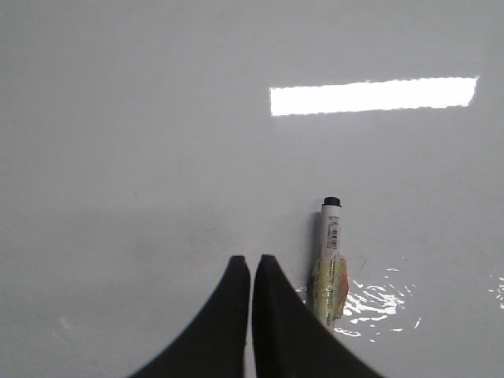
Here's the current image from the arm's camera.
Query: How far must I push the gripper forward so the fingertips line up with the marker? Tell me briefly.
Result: Roughly 15.2 cm ahead of the tips.
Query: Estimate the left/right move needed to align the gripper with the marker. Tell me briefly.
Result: 6.1 cm right or so.
